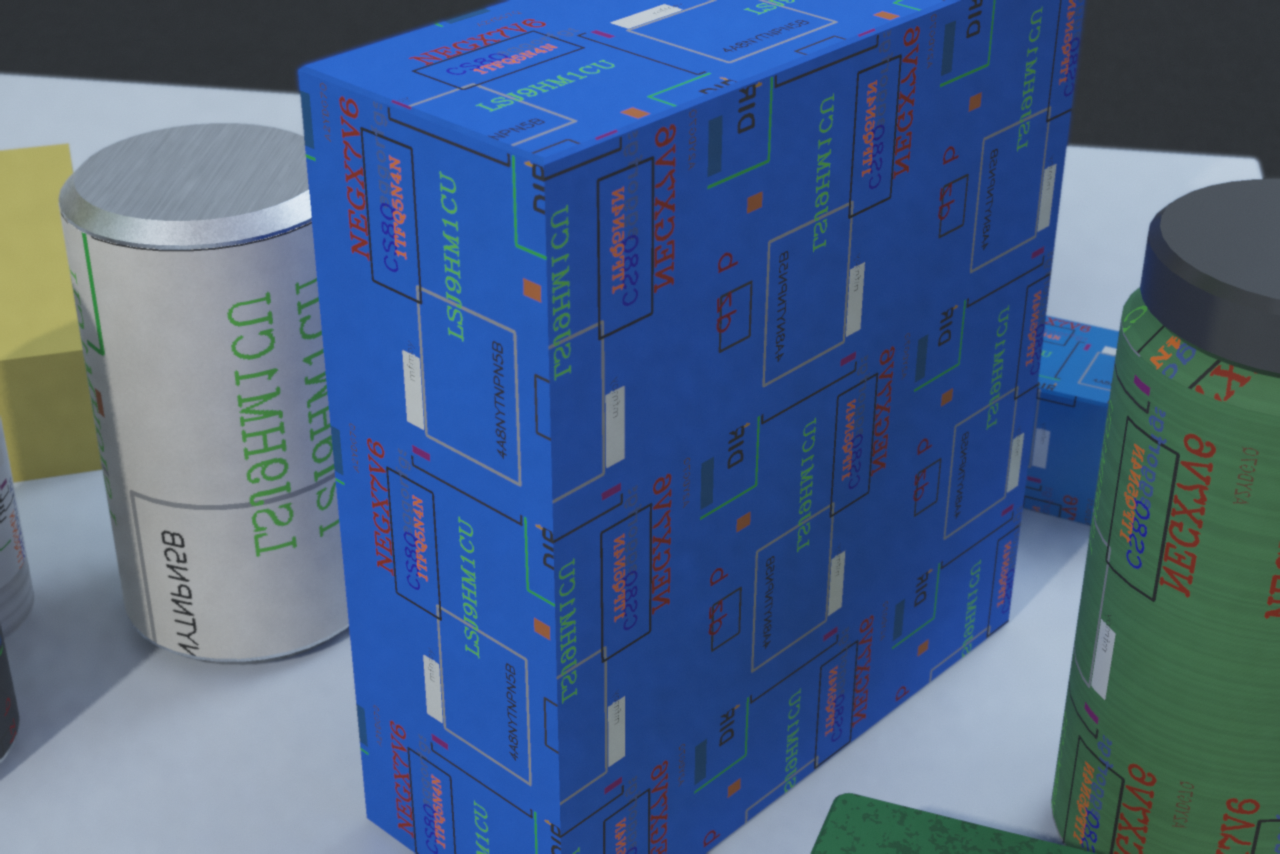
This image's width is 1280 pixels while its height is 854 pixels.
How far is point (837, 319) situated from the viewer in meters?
0.389

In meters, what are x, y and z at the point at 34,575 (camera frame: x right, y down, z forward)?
(-0.163, 0.040, 0.519)

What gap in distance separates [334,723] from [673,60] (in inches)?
7.79

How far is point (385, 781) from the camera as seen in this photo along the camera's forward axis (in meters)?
0.423

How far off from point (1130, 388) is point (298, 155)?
204 mm

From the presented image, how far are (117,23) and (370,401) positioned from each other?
9.240 ft

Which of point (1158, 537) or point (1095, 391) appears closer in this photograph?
point (1158, 537)

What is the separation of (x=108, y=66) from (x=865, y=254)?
2.638 m

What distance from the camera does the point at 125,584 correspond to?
48.7cm

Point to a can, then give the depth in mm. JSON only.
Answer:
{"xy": [210, 388], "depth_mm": 441}

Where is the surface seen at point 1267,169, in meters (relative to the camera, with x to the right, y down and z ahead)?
(0.819, -0.336, 2.520)

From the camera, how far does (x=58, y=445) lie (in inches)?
21.96

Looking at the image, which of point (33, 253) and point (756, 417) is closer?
point (756, 417)

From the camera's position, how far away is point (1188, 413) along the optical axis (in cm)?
35.0

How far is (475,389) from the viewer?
345 mm

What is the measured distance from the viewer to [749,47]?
0.355 meters

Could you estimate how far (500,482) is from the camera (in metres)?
0.350

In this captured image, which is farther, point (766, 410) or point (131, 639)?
point (131, 639)
